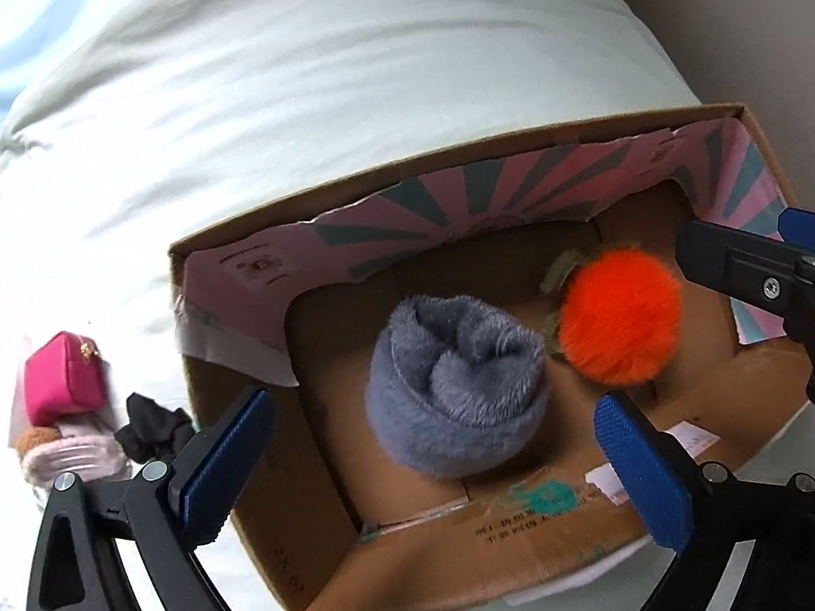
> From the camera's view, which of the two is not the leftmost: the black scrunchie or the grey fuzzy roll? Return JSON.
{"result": "the grey fuzzy roll"}
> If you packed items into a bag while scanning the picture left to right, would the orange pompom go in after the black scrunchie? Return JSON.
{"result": "yes"}
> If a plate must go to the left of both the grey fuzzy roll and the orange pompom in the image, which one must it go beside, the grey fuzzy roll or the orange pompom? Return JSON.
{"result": "the grey fuzzy roll"}
